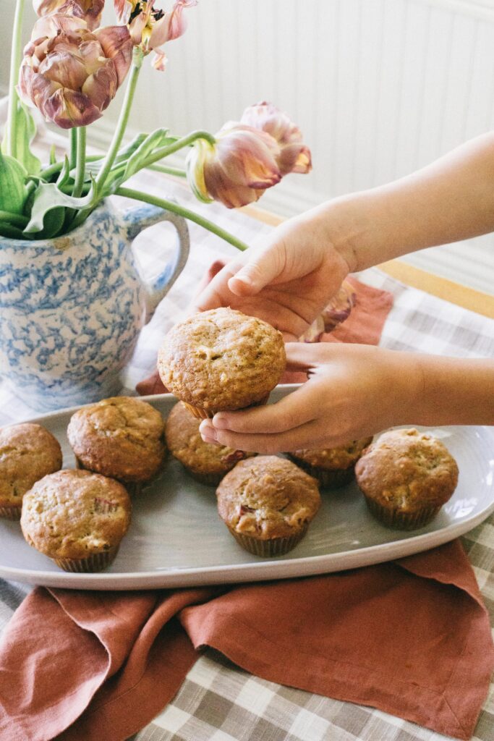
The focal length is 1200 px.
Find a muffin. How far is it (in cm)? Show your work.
Location: (221, 362)
Edges: (158, 367), (283, 354)
Span in the image = √((283 - 158)² + (367 - 354)²) = 126 px
True span ≈ 7.4 cm
Depth = focal length × true span / span in the image = 1200 × 7.4 / 126 = 70.5 cm
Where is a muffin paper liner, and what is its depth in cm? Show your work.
Location: (213, 411)
Edges: (191, 412), (267, 402)
Span in the image = √((267 - 191)² + (412 - 402)²) = 77 px
True span ≈ 4.5 cm
Depth = focal length × true span / span in the image = 1200 × 4.5 / 77 = 70.1 cm
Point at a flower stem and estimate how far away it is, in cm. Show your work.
Location: (121, 119)
Edges: (100, 192), (141, 50)
Span in the image = √((141 - 100)² + (192 - 50)²) = 148 px
True span ≈ 8.8 cm
Depth = focal length × true span / span in the image = 1200 × 8.8 / 148 = 71.4 cm
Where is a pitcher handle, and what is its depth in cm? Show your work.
Location: (179, 257)
Edges: (150, 318), (152, 206)
Span in the image = √((152 - 150)² + (318 - 206)²) = 112 px
True span ≈ 8.0 cm
Depth = focal length × true span / span in the image = 1200 × 8.0 / 112 = 85.7 cm
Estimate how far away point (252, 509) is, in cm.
75.8
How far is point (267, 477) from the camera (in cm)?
77.0
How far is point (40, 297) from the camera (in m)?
0.764
